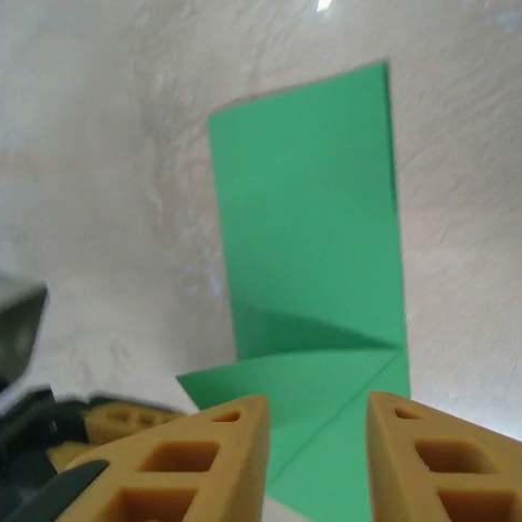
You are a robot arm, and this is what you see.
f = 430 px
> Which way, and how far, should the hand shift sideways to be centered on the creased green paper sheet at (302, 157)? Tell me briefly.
Maybe 0.7 cm left.
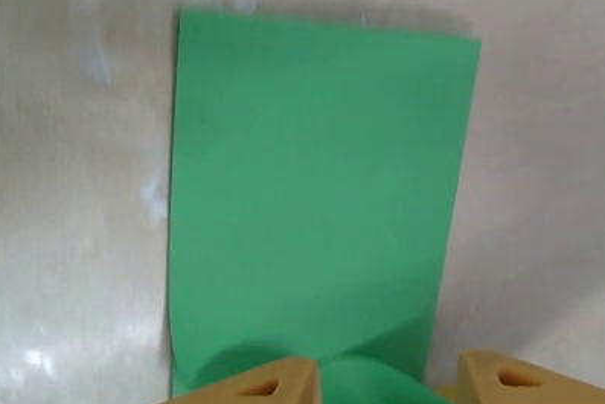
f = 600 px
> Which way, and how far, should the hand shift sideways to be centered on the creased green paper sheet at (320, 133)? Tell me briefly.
Maybe 1.6 cm left.
